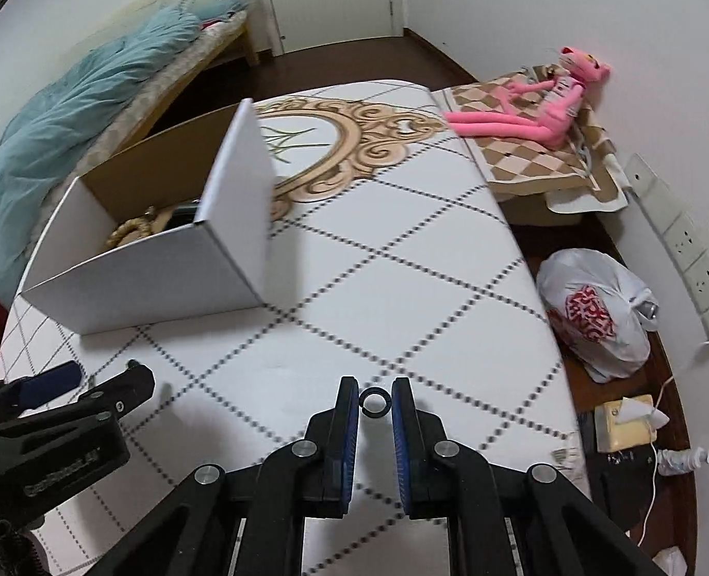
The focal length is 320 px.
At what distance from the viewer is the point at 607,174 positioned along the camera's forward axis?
48.9 cm

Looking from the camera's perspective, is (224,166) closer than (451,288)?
Yes

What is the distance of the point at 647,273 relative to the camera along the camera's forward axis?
1.530 feet

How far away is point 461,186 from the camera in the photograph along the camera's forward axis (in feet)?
0.667

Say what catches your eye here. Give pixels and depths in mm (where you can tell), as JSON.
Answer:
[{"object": "teal quilt", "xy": [83, 105]}, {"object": "bed", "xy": [181, 74], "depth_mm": 740}]

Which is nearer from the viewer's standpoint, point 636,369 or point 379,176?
point 379,176

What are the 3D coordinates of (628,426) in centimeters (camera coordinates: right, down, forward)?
(48.1, 23.9, 36.2)

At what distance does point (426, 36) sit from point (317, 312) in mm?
2033

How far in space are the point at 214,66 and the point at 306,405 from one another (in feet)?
8.429

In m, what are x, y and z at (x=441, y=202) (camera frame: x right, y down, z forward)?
(0.056, -0.056, 0.197)

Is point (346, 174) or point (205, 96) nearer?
point (346, 174)

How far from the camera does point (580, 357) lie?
1.617 feet

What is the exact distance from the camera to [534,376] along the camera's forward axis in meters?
0.132

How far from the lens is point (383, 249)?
0.183 meters

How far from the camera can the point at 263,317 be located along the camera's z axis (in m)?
0.170

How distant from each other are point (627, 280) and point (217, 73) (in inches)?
102.03

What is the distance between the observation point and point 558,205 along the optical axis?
508 mm

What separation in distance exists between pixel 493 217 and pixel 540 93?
2.340 feet
